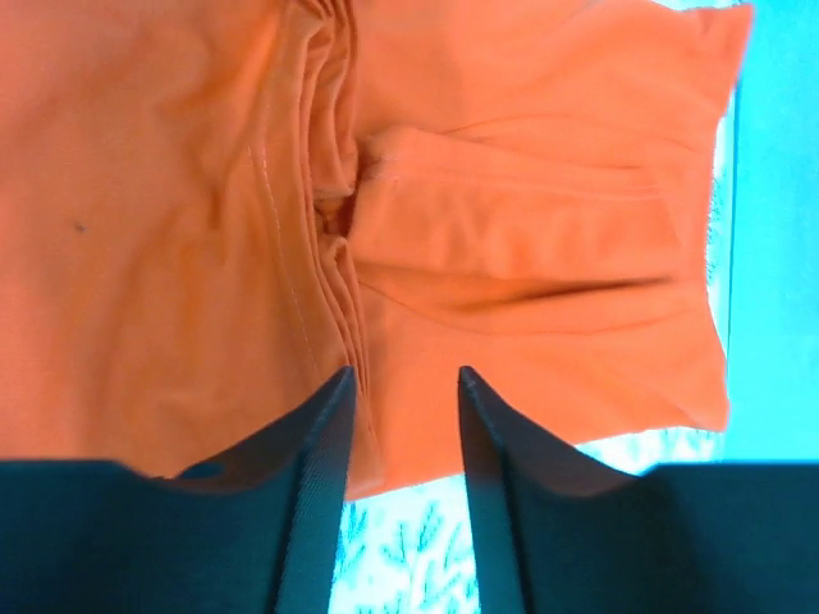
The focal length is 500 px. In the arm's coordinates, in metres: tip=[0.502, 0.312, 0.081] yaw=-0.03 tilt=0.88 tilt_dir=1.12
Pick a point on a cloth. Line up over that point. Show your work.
Cloth: at (200, 262)
Spot straight below the gripper: (353, 353)
Offset right in the picture ≈ -0.053 m
Offset up in the picture ≈ 0.034 m
Picture right, in the arm's axes = (cos(yaw), sin(yaw)) = (cos(-0.03), sin(-0.03)) = (1.000, -0.030)
Picture up, in the arm's axes = (-sin(yaw), cos(yaw)) = (0.030, 1.000)
Move = offset right * picture right + offset up * picture up = -0.053 * (1.000, -0.030) + 0.034 * (0.030, 1.000) = (-0.052, 0.036) m
New position = tip + move = (0.502, 0.312) + (-0.052, 0.036) = (0.450, 0.348) m
Distance to move = sqrt((-0.052)^2 + 0.036^2) = 0.063 m
Lined up before moving (within 0.02 m)? 0.063 >= 0.02, so no
